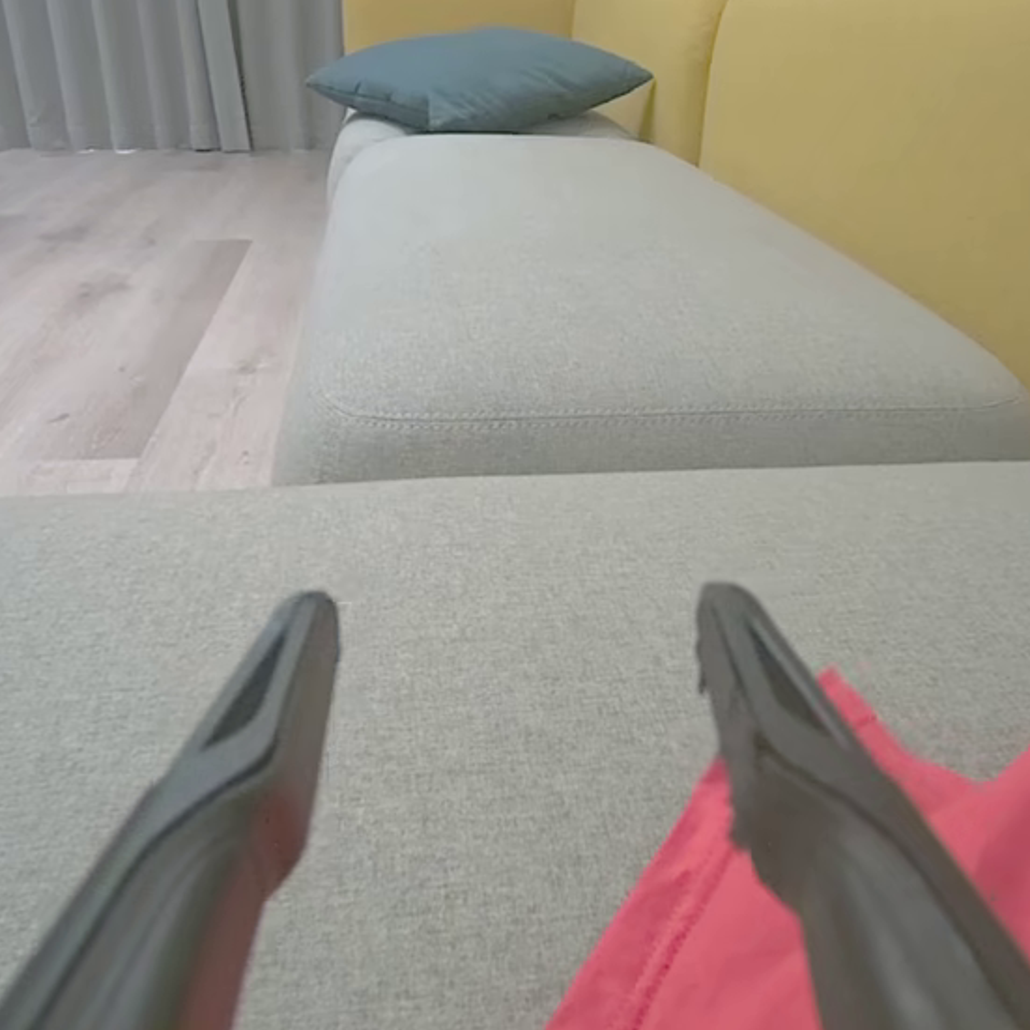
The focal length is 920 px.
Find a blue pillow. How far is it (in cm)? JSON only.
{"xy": [475, 79], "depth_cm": 155.8}
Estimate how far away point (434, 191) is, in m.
1.062
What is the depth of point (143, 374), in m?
1.520
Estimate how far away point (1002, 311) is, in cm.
76.4
